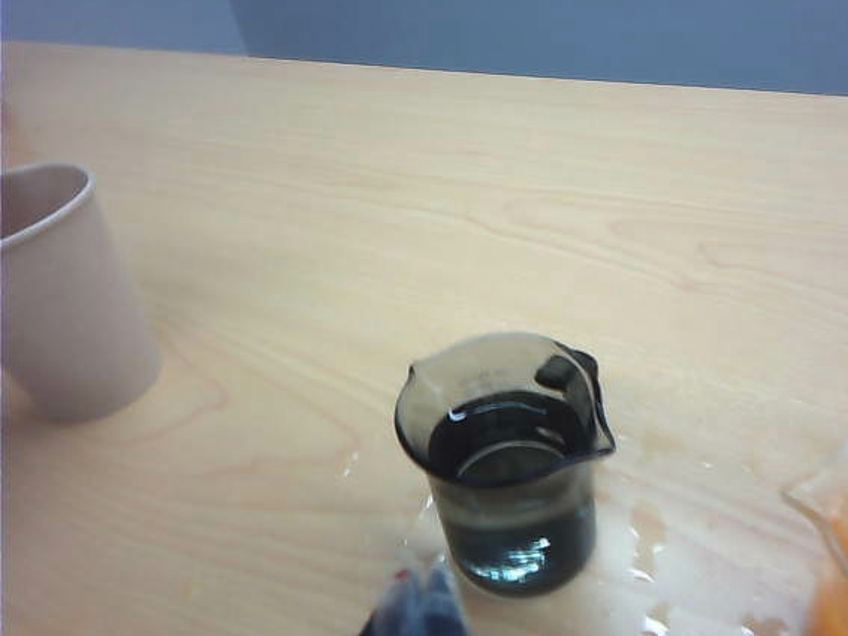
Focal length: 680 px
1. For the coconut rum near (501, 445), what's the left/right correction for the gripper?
1.1 cm right, roughly.
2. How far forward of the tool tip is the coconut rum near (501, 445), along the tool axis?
Looks like 10.3 cm.
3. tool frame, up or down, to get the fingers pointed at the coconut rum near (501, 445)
Shift down.
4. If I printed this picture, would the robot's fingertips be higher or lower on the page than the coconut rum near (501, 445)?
In the picture, the robot's fingertips appear lower than the coconut rum near (501, 445).
